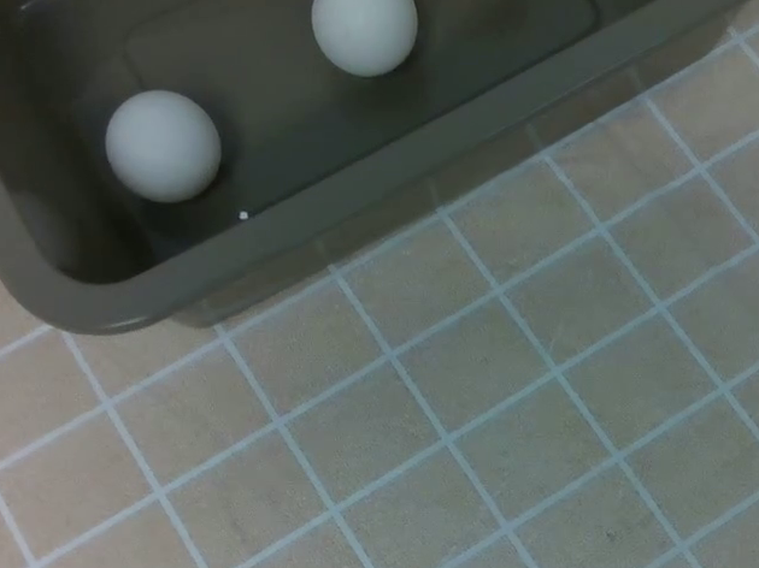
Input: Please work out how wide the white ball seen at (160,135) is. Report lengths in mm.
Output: 39 mm
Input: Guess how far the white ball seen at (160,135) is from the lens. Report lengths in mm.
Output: 391 mm
